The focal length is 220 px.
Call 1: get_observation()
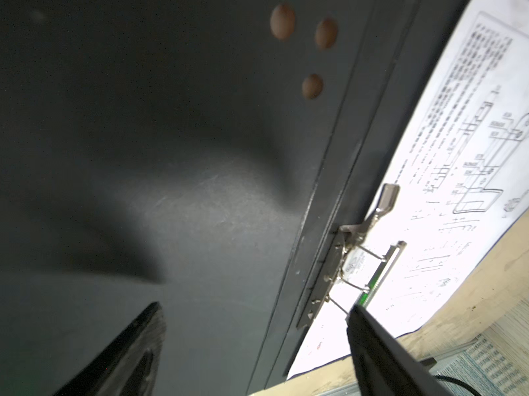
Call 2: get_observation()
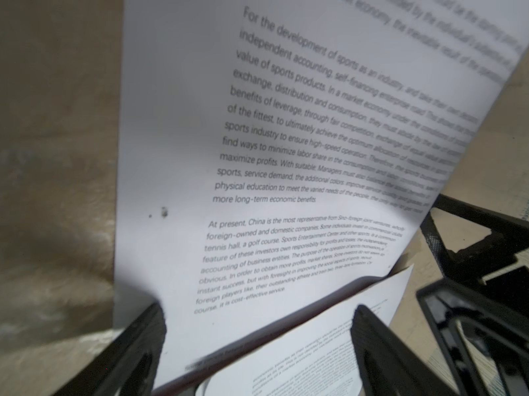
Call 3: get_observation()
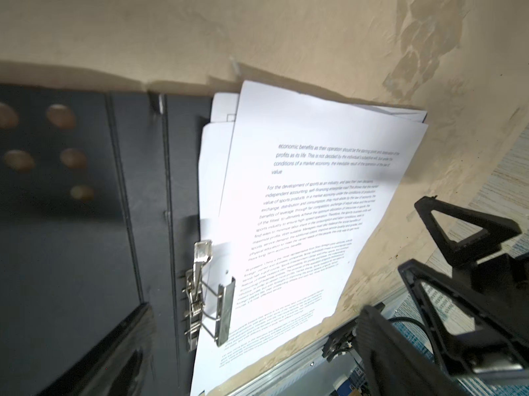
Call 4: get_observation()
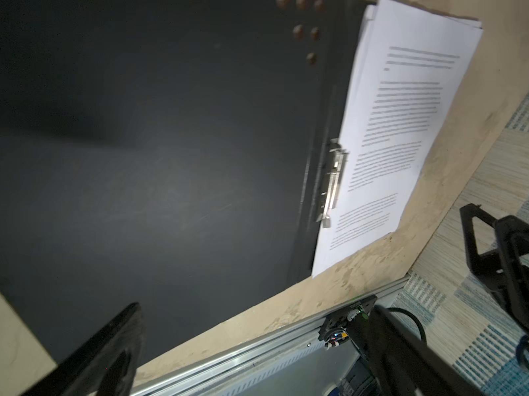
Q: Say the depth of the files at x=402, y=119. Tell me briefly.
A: Roughly 27.5 centimeters.
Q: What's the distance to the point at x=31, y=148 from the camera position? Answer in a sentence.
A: The point at x=31, y=148 sits about 11.1 centimeters away.
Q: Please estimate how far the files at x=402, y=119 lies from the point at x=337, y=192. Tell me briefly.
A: Approximately 11.9 centimeters.
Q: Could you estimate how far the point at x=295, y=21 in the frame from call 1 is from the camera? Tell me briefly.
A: 6.9 centimeters.
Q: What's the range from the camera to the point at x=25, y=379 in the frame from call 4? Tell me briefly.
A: About 17.0 centimeters from the camera.
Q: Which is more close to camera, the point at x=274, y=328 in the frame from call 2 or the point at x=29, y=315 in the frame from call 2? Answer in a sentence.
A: The point at x=29, y=315 in the frame from call 2 is nearer.
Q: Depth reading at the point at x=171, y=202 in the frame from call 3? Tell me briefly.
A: Estimated at 11.8 centimeters.
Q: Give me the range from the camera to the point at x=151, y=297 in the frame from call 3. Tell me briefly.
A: 14.4 centimeters.
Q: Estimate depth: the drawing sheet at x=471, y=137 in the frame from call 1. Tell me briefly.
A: Roughly 13.1 centimeters from the viewpoint.
